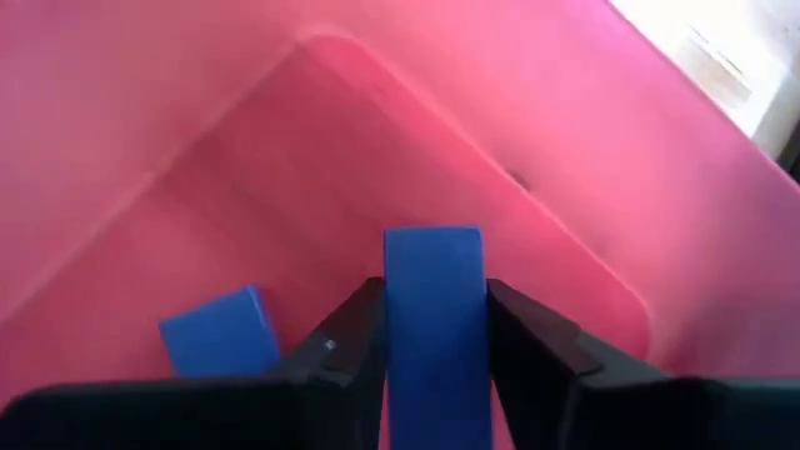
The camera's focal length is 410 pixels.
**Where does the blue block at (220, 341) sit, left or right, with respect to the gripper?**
left

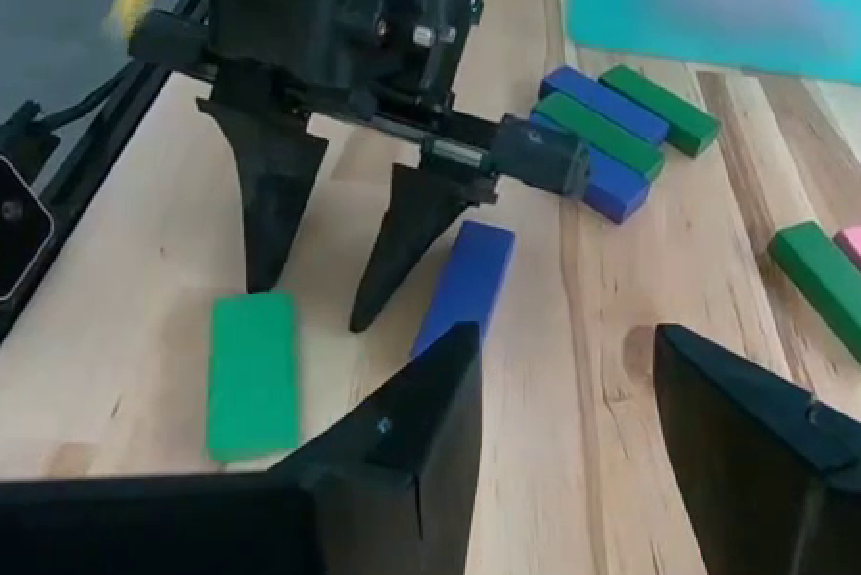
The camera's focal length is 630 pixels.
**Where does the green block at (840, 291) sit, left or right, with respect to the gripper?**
right

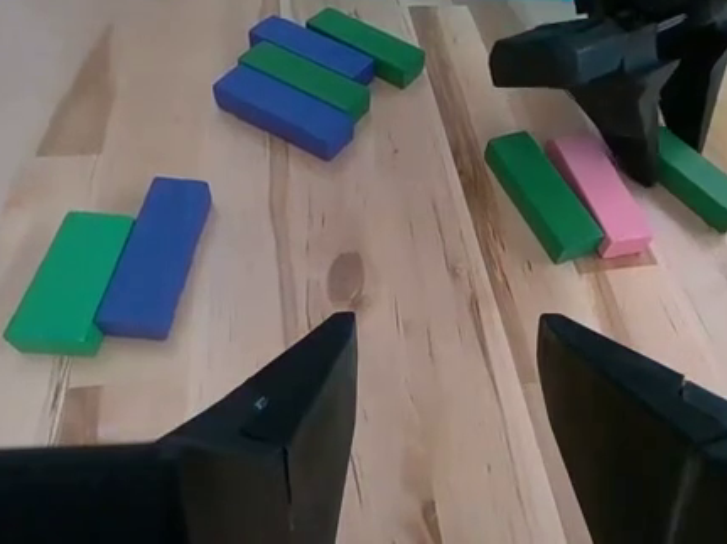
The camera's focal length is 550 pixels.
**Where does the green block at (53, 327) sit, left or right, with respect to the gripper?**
left

